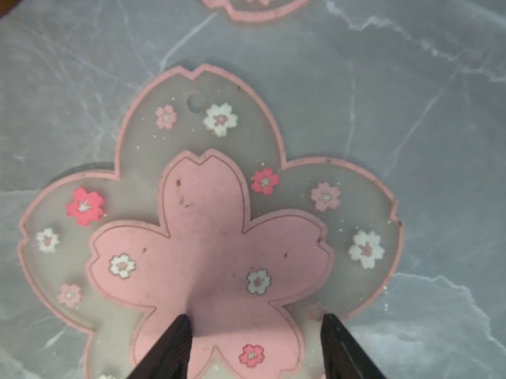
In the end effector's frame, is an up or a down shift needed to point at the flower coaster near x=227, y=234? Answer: Move the gripper up.
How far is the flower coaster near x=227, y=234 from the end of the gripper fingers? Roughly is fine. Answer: About 0.04 metres straight-line.
